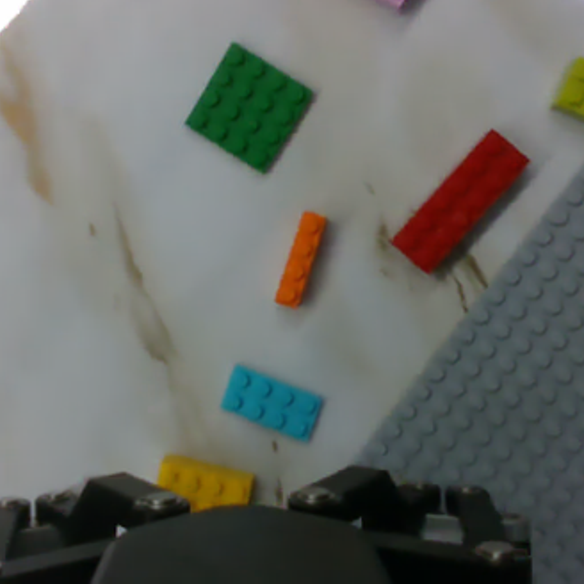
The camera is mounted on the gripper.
- the red block at column 490, row 168 breadth: 1.6 centimeters
- real length of the red block at column 490, row 168: 4.8 centimeters
- the red block at column 490, row 168 z-depth: 25.5 centimeters
- direct distance the red block at column 490, row 168–the yellow Lego brick at column 209, row 485: 13.9 centimeters
- distance camera to the yellow Lego brick at column 209, row 485: 27.1 centimeters
